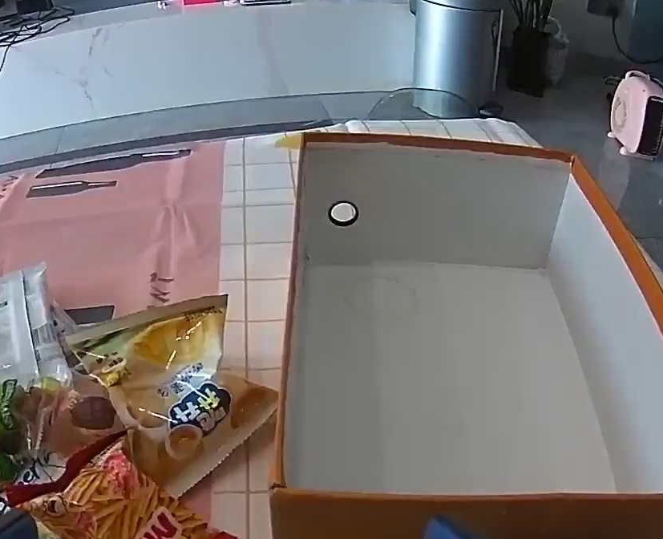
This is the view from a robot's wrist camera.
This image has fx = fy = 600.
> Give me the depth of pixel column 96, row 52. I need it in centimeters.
Around 163.5 centimeters.
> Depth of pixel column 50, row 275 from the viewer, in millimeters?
Around 485 millimeters.
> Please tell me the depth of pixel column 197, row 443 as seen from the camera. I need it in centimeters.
Around 32.3 centimeters.
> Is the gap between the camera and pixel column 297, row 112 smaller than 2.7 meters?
Yep.
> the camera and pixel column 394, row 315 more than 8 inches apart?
Yep.
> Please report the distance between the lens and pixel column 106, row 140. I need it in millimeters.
Around 1644 millimeters.
